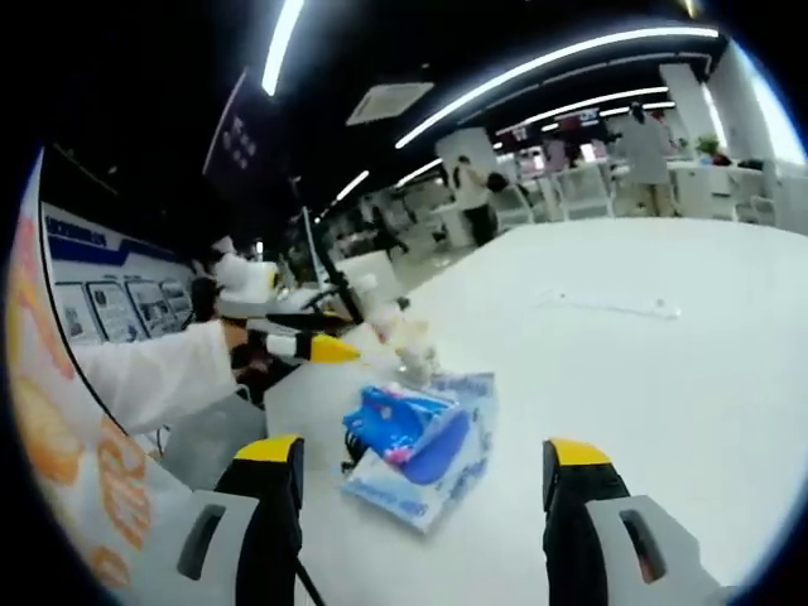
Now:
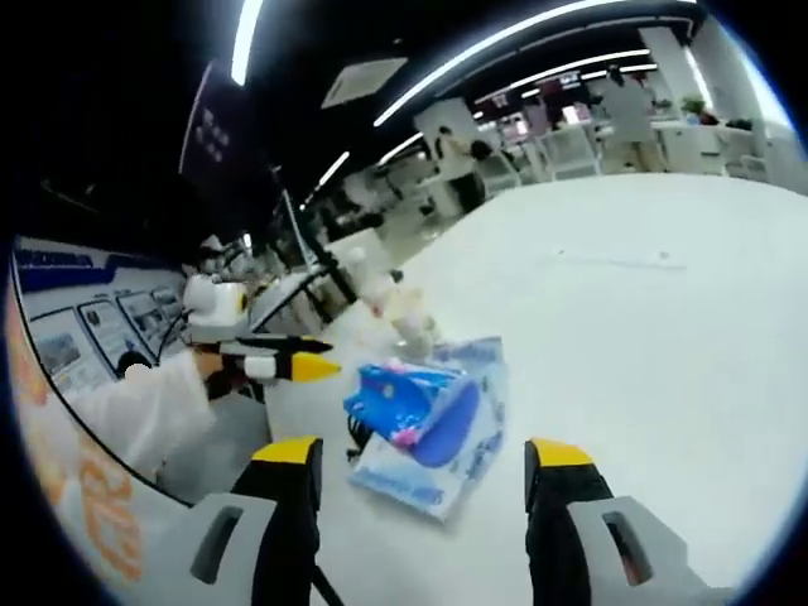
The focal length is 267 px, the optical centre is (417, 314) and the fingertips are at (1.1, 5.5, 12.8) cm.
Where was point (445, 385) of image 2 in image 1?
[438, 413]
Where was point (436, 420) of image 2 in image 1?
[427, 443]
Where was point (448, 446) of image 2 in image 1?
[436, 466]
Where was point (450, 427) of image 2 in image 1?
[439, 450]
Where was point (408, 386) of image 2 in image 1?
[405, 410]
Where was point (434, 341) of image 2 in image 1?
[433, 370]
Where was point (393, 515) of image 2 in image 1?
[379, 524]
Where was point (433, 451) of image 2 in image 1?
[422, 470]
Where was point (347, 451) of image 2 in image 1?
[342, 463]
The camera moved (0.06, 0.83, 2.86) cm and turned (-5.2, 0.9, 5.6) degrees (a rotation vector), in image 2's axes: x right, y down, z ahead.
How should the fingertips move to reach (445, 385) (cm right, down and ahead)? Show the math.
In image 1: (438, 413)
Lens distortion: small
Without the rotation = (438, 413) rotated by (5.2, -0.9, -5.6) degrees = (441, 384)
Shift in x = 441 − 445 = -4 px, too small to triangulate
Depth ≈ 26.5 cm
Right of the camera ≈ 2.9 cm
Down from the camera ≈ 7.3 cm
From the fingertips = (right, down, depth) − fingertips = (2.9, 7.3, 26.5) − (1.1, 5.5, 12.8) = (1.8, 1.8, 13.7) cm
If I closed now, would that point be between the fingertips? no
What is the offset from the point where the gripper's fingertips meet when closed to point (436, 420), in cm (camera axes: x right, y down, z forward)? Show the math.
In image 1: (427, 443)
Lens distortion: small
Without the rotation = (427, 443) rotated by (5.2, -0.9, -5.6) degrees = (433, 413)
Shift in y = 413 − 420 = -7 px, too small to triangulate
Depth ≈ 24.6 cm
Right of the camera ≈ 1.9 cm
Down from the camera ≈ 10.4 cm
From the fingertips = (right, down, depth) − fingertips = (1.9, 10.4, 24.6) − (1.1, 5.5, 12.8) = (0.8, 4.9, 11.8) cm
If I closed now, would that point be between the fingertips? no
